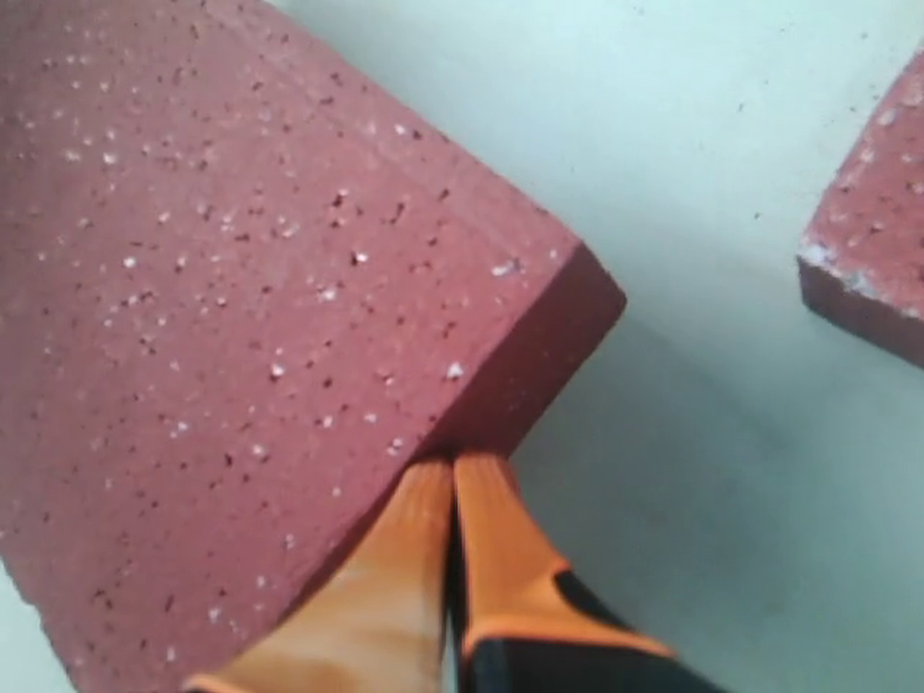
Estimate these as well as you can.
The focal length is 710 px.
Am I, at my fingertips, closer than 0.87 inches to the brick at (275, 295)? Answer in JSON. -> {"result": false}
